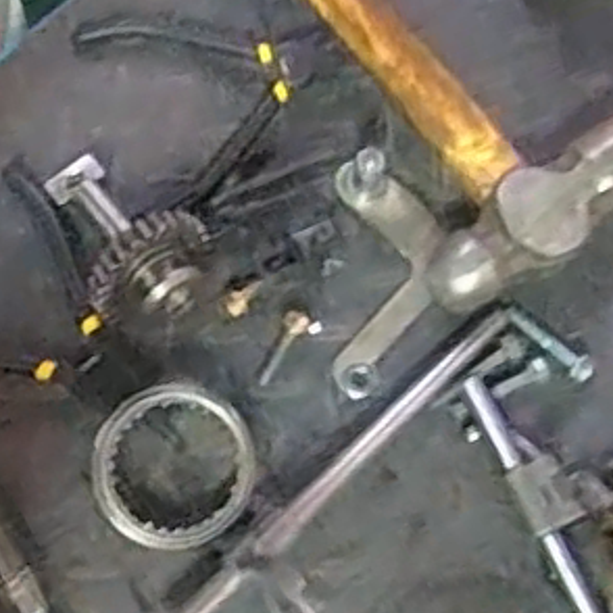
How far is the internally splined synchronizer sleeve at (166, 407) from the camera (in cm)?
53.1
